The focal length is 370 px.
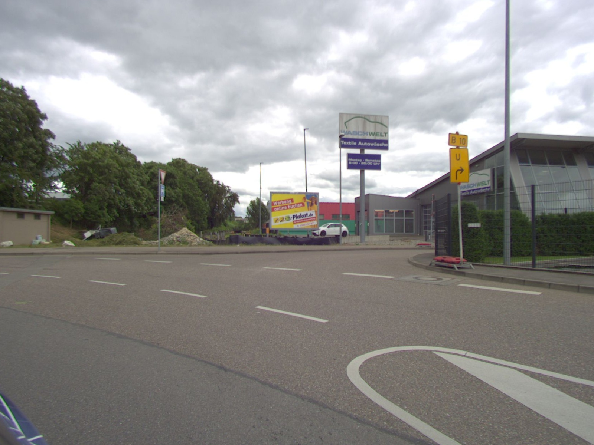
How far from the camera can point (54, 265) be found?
14.7 meters

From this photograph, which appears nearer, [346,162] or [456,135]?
[456,135]

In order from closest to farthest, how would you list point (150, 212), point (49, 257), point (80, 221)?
1. point (49, 257)
2. point (80, 221)
3. point (150, 212)

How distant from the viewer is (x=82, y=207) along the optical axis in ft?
164

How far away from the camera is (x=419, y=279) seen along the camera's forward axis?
28.5ft

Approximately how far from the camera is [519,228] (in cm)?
1495

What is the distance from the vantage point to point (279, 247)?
24192mm

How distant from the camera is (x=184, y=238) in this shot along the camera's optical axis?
27709 mm

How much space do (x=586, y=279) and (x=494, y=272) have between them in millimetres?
1818

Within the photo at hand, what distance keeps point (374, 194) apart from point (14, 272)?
42323 mm

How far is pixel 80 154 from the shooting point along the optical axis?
2156 inches

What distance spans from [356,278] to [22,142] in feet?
159

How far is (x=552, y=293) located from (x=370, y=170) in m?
22.7

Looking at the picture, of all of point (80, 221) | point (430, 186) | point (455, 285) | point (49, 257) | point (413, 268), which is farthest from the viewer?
point (80, 221)

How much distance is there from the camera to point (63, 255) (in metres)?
18.3

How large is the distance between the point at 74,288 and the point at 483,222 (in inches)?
424

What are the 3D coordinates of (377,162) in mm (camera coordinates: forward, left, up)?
(28749, -6302, 4559)

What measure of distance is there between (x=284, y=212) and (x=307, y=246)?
11.8 feet

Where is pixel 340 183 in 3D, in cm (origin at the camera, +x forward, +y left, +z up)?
(2640, -315, 269)

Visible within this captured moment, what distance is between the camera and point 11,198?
141 feet

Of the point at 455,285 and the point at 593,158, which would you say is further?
the point at 593,158

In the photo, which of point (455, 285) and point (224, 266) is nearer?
point (455, 285)

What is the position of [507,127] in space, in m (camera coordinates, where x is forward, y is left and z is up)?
(10.44, -5.97, 2.61)
